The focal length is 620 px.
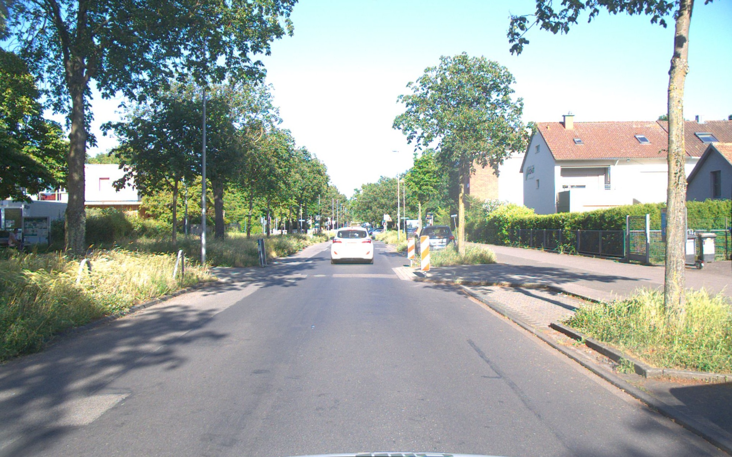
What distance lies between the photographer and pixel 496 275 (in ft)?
59.3

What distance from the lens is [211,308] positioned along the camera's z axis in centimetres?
1194

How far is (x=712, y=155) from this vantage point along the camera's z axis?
83.9 feet

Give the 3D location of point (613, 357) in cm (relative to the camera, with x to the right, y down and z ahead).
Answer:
(285, 150, 728)

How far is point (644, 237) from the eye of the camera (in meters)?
22.6

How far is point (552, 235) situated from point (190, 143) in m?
18.6

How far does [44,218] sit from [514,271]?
1016 inches

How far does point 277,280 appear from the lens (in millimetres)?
17786

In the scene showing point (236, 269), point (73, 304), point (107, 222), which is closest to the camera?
point (73, 304)

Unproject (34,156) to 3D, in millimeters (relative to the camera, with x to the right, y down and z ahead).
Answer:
(-14508, -2809, 26488)

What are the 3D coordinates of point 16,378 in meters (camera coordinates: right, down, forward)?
(-3.76, 1.55, 6.50)

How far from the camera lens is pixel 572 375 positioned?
657cm

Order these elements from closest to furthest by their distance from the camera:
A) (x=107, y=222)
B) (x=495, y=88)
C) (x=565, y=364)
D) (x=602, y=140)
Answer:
(x=565, y=364) < (x=495, y=88) < (x=107, y=222) < (x=602, y=140)

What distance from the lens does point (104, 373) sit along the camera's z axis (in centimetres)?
670

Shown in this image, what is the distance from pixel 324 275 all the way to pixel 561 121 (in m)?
35.9

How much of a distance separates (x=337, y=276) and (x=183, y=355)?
11.5m

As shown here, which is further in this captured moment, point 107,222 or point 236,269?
point 107,222

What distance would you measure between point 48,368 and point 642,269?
16.2 m

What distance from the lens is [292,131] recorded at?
1612 inches

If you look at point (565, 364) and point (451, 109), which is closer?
point (565, 364)

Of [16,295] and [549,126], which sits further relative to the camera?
[549,126]

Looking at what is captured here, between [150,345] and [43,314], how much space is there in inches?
55.4

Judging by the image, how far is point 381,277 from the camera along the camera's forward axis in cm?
1870
